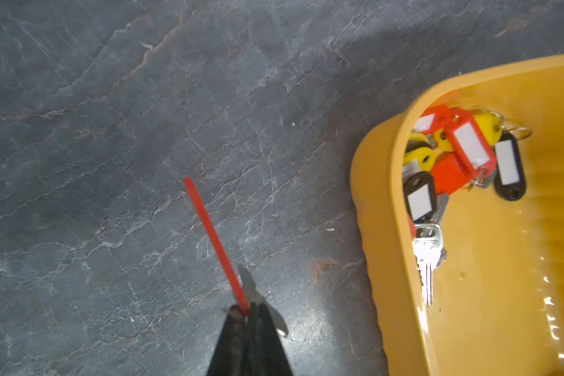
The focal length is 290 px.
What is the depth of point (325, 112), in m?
0.199
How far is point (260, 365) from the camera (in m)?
0.069
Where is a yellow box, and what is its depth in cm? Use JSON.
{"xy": [537, 328], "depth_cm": 20.9}
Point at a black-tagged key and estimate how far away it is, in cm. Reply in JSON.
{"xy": [509, 182], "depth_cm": 20.8}
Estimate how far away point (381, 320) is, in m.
0.179
